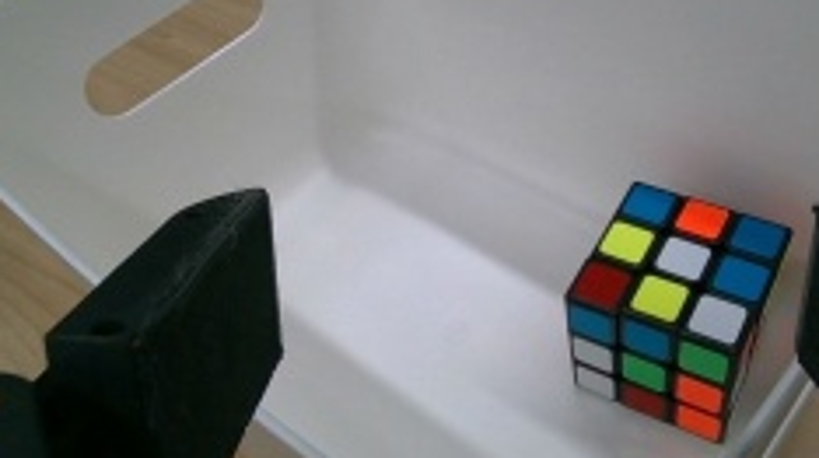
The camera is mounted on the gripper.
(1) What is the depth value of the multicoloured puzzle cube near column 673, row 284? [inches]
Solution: roughly 9.4 inches
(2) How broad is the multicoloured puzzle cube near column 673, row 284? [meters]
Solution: roughly 0.056 meters
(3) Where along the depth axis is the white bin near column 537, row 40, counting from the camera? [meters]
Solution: roughly 0.295 meters
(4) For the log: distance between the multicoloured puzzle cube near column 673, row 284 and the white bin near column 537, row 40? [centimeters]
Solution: roughly 11.3 centimeters
